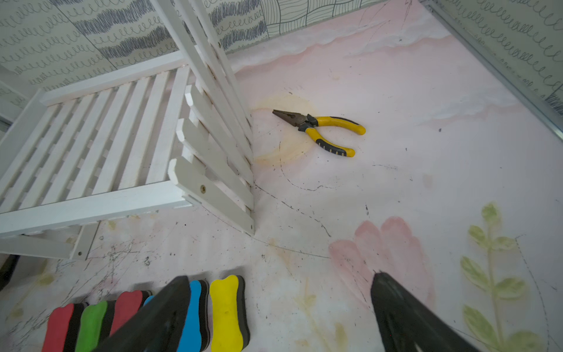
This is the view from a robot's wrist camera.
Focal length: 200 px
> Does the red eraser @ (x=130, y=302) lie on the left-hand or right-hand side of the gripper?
Left.
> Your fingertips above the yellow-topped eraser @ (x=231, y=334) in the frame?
Yes.
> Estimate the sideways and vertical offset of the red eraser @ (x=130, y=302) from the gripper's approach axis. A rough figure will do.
19 centimeters left and 17 centimeters down.
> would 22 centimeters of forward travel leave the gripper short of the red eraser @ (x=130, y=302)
No.
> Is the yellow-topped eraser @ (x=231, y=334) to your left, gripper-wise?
Yes.
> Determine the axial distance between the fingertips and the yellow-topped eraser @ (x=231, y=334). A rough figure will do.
About 5 centimeters.
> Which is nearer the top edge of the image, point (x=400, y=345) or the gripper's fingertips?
The gripper's fingertips.
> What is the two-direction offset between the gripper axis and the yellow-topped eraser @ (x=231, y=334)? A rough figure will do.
5 centimeters left and 15 centimeters down.
